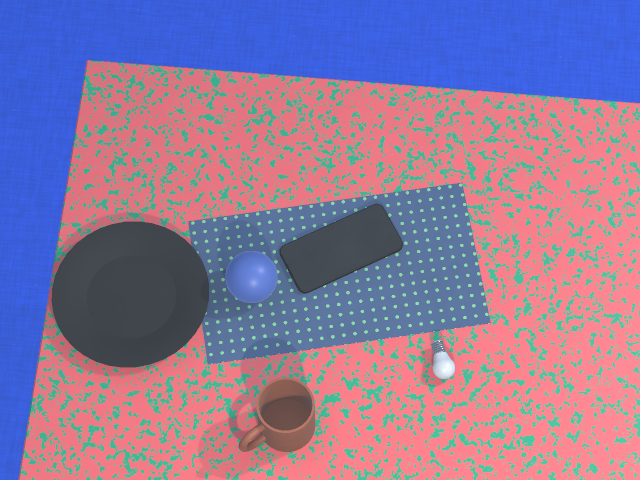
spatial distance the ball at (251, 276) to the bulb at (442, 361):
0.26 meters
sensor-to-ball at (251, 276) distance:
2.33 meters
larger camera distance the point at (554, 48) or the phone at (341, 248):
the point at (554, 48)
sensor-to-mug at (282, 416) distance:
2.32 meters
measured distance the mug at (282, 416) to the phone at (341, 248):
0.24 meters
